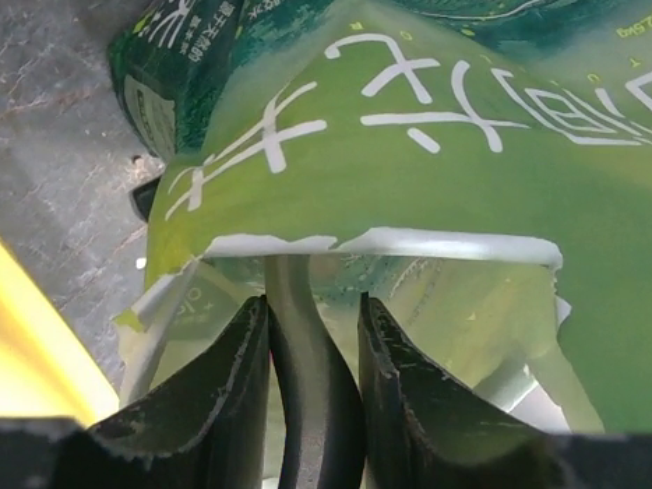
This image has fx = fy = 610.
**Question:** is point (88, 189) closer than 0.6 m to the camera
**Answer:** Yep

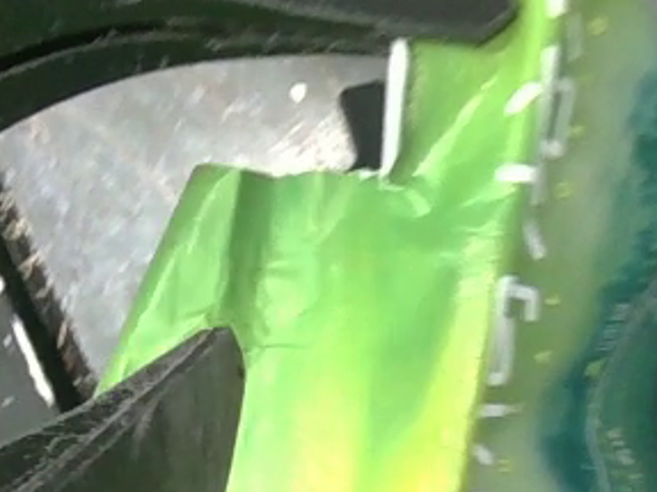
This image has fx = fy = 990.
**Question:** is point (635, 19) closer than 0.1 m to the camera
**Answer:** Nope

